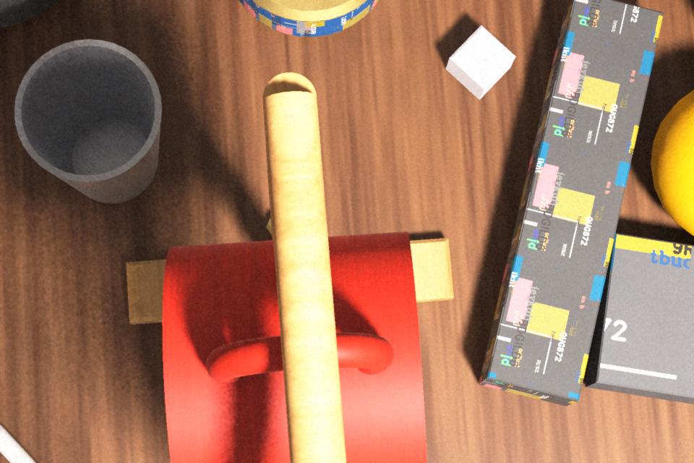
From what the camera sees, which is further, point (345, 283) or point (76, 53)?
point (76, 53)

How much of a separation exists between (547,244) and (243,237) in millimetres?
152

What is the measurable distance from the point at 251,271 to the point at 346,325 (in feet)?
0.119

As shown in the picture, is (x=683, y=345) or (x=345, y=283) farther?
(x=683, y=345)

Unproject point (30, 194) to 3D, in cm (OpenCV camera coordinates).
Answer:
(-15.9, -1.8, 81.0)

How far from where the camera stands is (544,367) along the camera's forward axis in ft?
2.514

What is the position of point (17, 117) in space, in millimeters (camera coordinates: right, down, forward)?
(-146, -50, 714)

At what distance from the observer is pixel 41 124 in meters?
0.750

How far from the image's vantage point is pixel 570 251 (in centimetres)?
77.6

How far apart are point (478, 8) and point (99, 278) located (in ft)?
0.782

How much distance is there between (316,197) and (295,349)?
42 millimetres

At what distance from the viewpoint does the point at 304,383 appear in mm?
430

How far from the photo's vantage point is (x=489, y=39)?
0.807m

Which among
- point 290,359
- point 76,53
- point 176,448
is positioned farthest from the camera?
point 76,53

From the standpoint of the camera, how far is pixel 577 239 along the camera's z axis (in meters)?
0.777

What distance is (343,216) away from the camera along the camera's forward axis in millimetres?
813

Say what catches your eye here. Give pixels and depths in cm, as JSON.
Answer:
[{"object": "block", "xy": [480, 62], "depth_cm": 80.5}, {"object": "cup", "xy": [92, 119], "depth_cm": 80.7}]

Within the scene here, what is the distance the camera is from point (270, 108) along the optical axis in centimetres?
44.6
